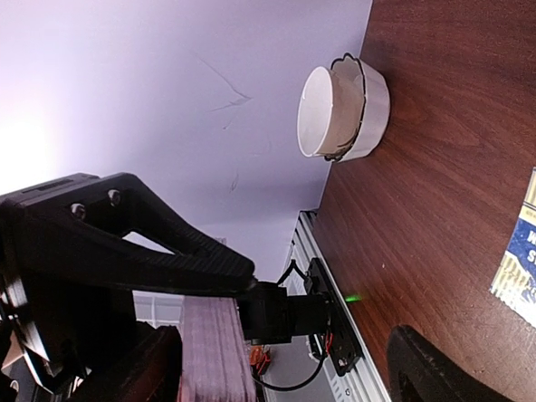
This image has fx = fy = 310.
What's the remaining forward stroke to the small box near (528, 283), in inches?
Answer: Around 1.7 inches forward.
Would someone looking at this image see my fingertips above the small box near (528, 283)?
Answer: No.
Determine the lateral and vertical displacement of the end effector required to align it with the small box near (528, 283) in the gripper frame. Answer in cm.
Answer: It's 15.3 centimetres right and 2.8 centimetres down.
